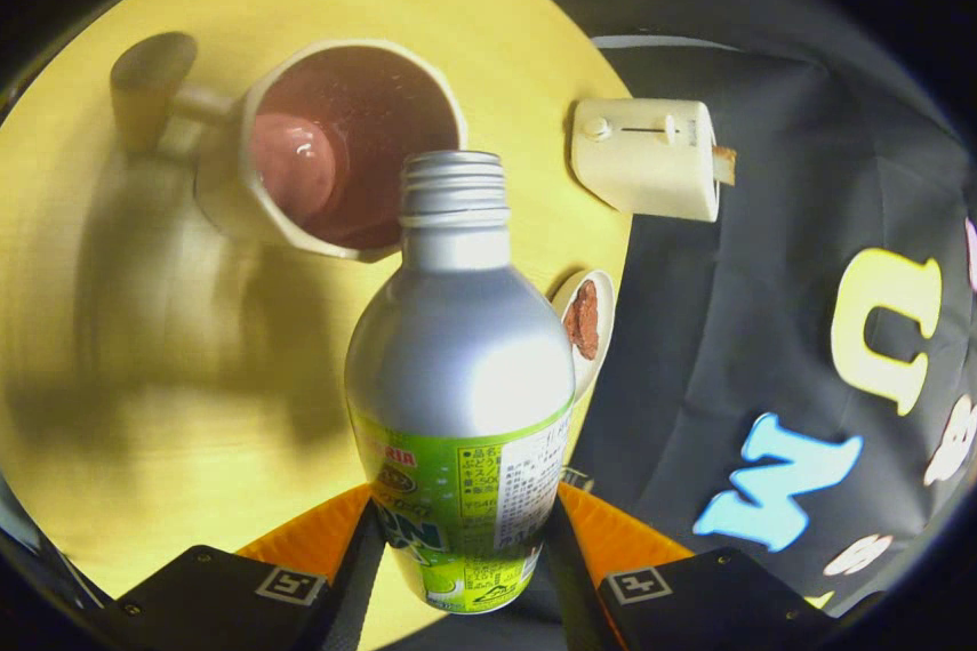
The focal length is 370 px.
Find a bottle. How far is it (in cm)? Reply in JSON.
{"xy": [459, 358], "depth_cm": 7.7}
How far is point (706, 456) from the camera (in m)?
0.58
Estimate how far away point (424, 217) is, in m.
0.08
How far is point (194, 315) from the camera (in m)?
0.19
